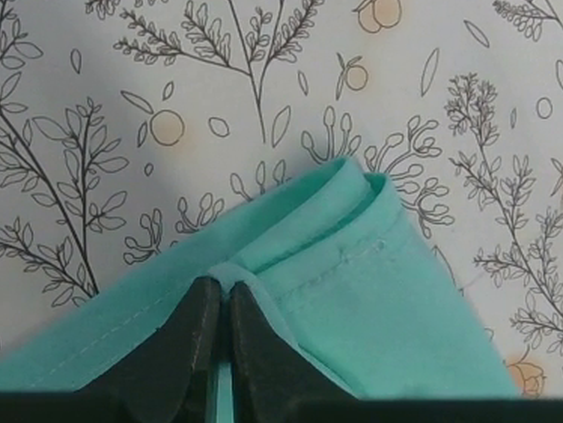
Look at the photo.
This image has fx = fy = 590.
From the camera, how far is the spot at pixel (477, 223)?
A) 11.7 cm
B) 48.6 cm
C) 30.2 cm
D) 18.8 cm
D)
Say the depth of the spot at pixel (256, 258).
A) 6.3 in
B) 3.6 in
A)
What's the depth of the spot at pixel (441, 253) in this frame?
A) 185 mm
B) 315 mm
A)
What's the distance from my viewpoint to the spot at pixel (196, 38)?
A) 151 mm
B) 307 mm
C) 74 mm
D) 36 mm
A)
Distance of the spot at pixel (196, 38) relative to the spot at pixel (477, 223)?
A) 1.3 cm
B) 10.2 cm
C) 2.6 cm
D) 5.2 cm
B)
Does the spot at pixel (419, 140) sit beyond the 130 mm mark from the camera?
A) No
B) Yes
B)
